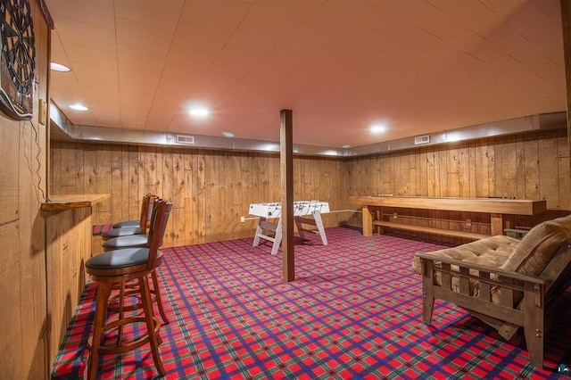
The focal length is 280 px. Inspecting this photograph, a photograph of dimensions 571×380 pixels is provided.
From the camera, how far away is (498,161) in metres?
4.87

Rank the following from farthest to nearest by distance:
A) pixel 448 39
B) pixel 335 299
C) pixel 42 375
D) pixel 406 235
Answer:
pixel 406 235 > pixel 335 299 > pixel 448 39 > pixel 42 375

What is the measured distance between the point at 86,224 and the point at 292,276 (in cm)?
241

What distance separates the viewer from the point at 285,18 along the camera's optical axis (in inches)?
64.6

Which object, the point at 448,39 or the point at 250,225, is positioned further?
the point at 250,225

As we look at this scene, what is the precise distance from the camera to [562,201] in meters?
4.21

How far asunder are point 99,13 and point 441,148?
228 inches

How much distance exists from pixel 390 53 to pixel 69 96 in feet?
10.4

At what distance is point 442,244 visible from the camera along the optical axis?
17.1 feet

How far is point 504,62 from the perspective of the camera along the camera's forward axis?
227 cm

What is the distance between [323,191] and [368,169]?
4.14 feet

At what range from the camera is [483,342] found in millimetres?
2012

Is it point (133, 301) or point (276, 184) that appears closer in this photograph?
point (133, 301)

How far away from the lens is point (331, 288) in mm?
3070

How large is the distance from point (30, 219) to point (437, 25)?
2.45m

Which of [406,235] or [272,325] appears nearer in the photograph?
[272,325]

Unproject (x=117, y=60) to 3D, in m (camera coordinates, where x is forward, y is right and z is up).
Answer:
(2.14, -1.27, 0.98)

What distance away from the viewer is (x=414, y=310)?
250cm

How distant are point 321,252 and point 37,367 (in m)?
3.76

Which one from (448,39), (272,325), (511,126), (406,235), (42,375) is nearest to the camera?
(42,375)

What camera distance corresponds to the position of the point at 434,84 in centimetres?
274

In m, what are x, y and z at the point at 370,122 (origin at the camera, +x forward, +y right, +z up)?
(4.36, 1.31, 1.04)

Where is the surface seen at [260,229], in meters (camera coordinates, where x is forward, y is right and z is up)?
(5.23, -0.47, -0.73)
